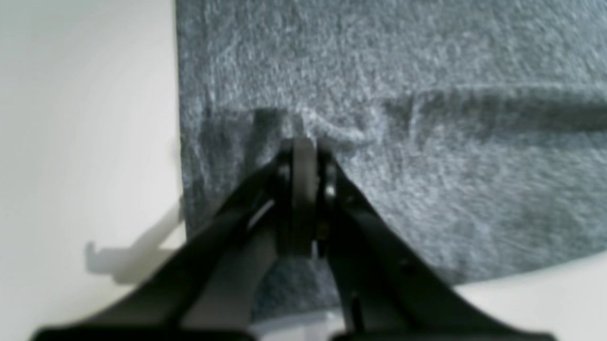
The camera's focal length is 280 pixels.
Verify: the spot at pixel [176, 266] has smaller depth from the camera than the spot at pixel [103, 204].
Yep.
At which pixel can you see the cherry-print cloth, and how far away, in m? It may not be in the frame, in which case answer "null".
null
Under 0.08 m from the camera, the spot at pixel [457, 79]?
Nope.
